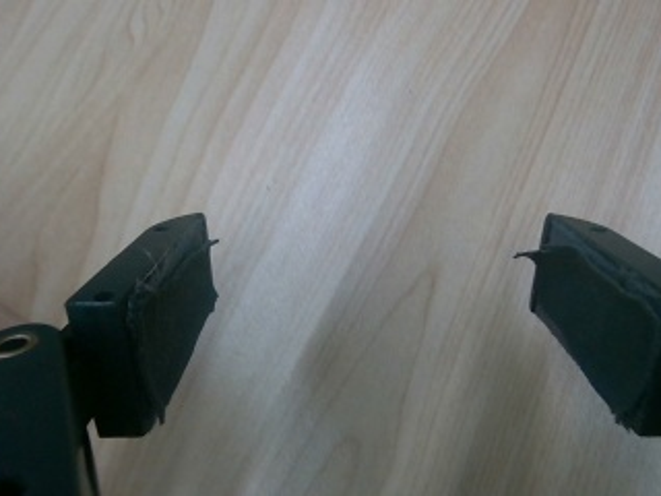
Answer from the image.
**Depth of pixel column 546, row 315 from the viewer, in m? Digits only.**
0.105

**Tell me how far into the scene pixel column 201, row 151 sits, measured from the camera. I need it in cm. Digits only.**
15.9

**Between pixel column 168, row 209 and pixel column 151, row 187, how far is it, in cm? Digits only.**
1.3

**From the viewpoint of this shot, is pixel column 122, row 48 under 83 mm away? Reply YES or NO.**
NO

